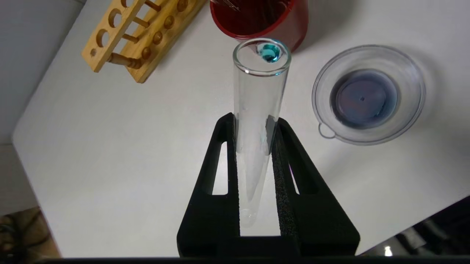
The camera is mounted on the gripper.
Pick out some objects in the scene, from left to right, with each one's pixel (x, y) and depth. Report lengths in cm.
1. wooden test tube rack: [150, 28]; 34.9 cm
2. red cup: [286, 21]; 19.6 cm
3. clear plastic bowl: [371, 94]; 23.9 cm

